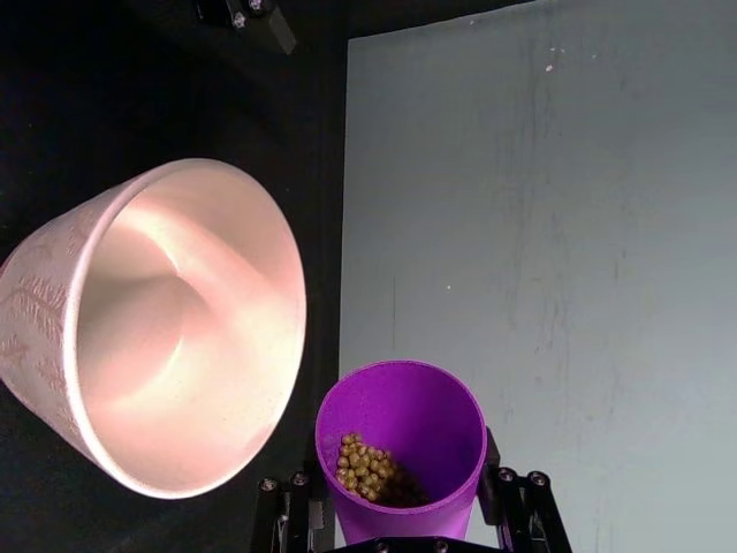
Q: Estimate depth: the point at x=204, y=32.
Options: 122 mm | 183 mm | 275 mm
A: 275 mm
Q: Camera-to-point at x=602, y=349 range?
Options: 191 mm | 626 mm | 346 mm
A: 626 mm
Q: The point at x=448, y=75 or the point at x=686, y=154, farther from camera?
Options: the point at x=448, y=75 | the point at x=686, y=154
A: the point at x=448, y=75
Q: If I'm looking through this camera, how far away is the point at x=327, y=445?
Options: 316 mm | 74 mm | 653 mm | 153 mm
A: 153 mm
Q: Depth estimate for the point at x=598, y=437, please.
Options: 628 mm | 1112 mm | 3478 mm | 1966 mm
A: 628 mm
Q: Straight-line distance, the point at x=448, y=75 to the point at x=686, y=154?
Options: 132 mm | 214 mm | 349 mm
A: 349 mm
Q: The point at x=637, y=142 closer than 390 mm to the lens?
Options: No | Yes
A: No
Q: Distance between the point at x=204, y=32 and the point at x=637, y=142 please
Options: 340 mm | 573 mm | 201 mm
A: 573 mm
